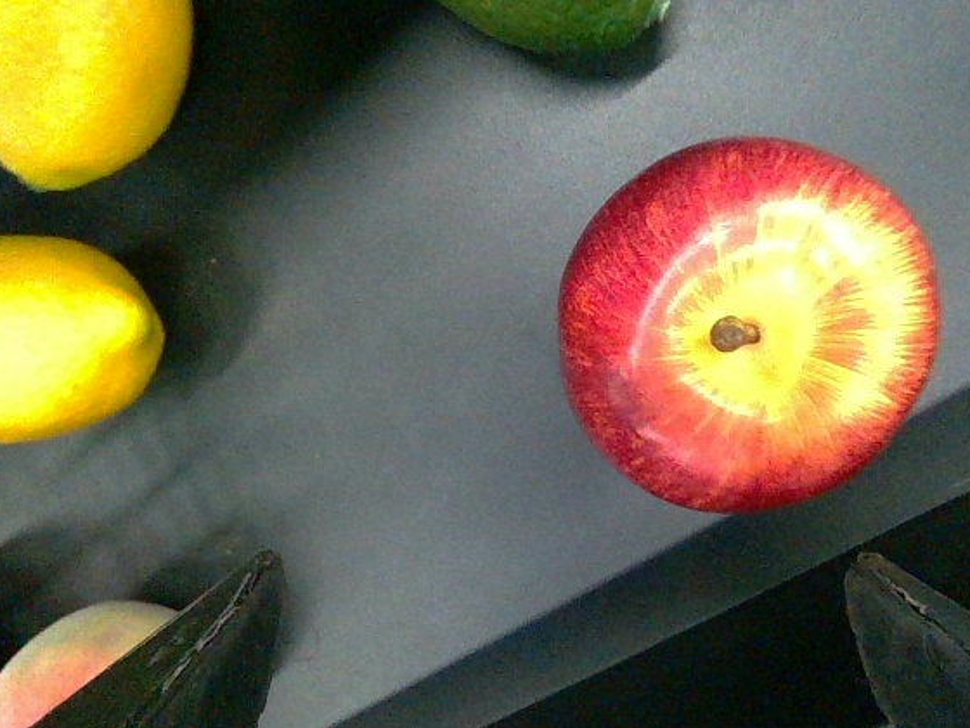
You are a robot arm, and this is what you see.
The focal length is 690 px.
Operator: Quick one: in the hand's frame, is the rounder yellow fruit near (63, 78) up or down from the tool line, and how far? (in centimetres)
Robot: 5.9 up
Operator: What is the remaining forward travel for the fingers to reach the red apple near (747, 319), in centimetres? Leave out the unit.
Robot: 3.9
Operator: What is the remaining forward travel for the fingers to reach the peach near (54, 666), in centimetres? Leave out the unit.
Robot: 8.3
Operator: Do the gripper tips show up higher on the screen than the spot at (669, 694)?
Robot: yes
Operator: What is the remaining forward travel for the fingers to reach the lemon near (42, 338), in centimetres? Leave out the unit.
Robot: 10.6
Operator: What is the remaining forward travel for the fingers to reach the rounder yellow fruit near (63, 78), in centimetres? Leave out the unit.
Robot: 11.8
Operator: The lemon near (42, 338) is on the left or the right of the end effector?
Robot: left
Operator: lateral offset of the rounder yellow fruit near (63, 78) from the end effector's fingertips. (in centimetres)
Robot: 12.1 to the left
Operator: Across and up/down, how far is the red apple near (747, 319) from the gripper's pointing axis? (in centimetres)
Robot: 3.5 to the right, 2.5 up
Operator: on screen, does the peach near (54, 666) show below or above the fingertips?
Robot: below
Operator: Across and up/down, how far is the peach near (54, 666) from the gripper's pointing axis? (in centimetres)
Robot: 16.1 to the left, 11.8 down
